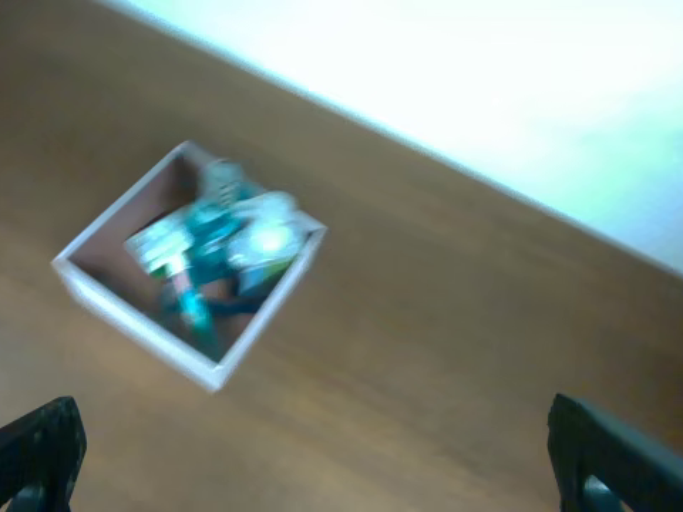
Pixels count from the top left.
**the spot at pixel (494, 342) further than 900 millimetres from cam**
nope

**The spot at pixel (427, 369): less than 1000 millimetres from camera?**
yep

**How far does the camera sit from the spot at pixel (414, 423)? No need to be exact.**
roughly 527 millimetres

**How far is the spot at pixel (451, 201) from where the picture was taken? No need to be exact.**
roughly 710 millimetres

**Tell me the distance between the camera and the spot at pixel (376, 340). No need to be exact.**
roughly 565 millimetres

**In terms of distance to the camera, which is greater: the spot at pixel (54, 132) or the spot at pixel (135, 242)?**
the spot at pixel (54, 132)

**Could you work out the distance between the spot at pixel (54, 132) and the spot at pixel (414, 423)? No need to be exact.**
roughly 595 millimetres

